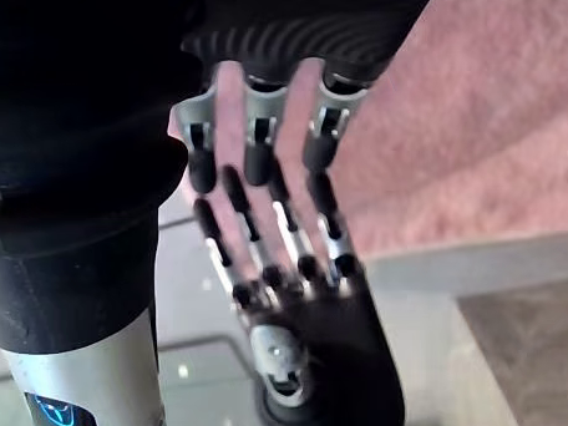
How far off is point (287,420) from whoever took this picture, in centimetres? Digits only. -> 22.3
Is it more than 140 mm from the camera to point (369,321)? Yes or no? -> yes
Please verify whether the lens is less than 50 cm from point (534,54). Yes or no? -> yes
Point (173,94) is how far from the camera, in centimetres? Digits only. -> 6.4
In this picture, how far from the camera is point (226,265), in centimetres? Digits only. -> 23.4
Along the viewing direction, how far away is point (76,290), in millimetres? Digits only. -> 66
